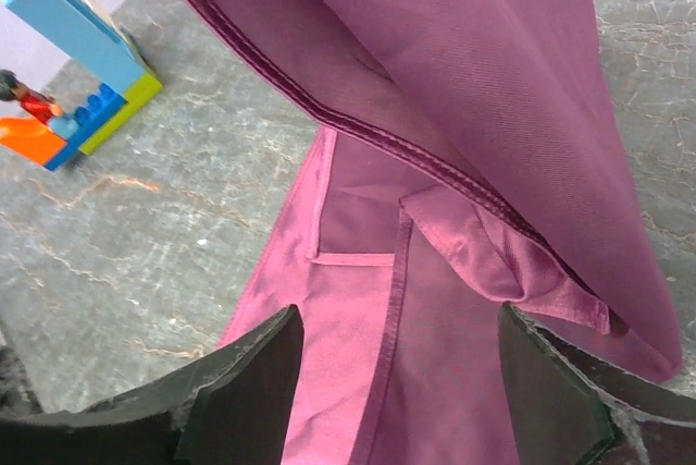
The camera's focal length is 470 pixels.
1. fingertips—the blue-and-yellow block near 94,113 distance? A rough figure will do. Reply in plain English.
418 millimetres.
